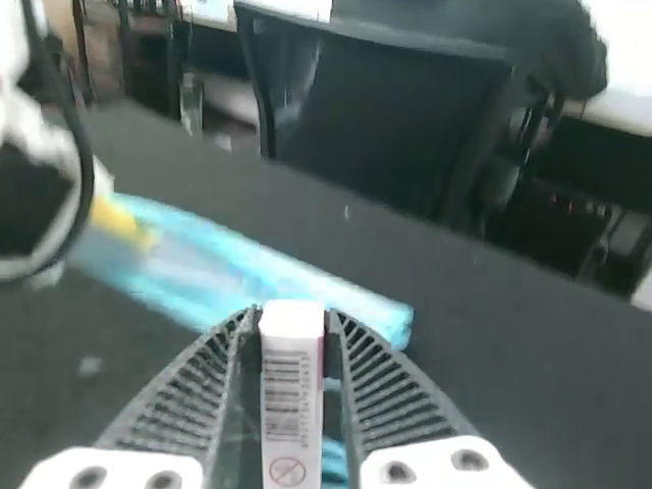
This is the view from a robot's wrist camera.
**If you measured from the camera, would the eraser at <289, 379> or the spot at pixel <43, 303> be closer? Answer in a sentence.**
Of the eraser at <289, 379> and the spot at pixel <43, 303>, the lower depth value goes to the eraser at <289, 379>.

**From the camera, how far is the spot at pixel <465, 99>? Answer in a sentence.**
Measured from the camera, the spot at pixel <465, 99> is 61.9 cm away.

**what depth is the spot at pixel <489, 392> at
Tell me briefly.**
The depth of the spot at pixel <489, 392> is 29.6 cm.

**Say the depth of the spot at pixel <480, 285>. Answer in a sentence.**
From the viewpoint of this photo, the spot at pixel <480, 285> is 38.9 cm away.

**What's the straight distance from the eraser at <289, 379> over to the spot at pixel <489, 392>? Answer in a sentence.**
The distance from the eraser at <289, 379> to the spot at pixel <489, 392> is 21.4 cm.

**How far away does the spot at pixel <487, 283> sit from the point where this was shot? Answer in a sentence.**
The camera is separated from the spot at pixel <487, 283> by 39.3 cm.

